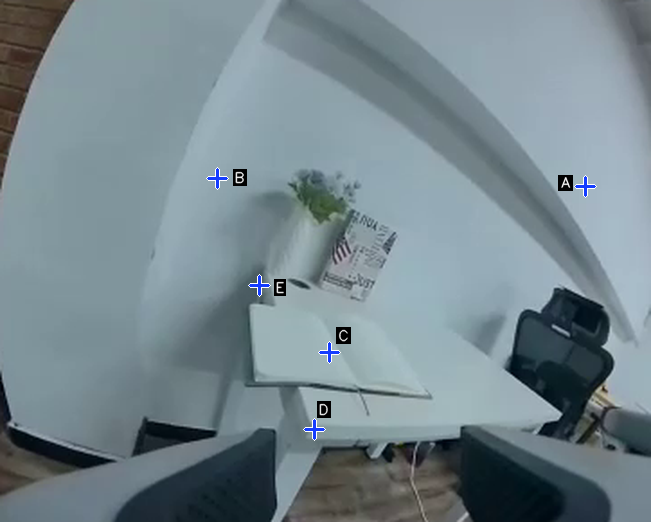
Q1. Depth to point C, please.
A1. 42.1 cm

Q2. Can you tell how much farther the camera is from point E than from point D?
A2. 56.3 cm

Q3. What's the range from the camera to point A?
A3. 93.3 cm

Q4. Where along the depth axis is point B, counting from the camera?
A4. 71.7 cm

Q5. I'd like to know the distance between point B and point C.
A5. 55.6 cm

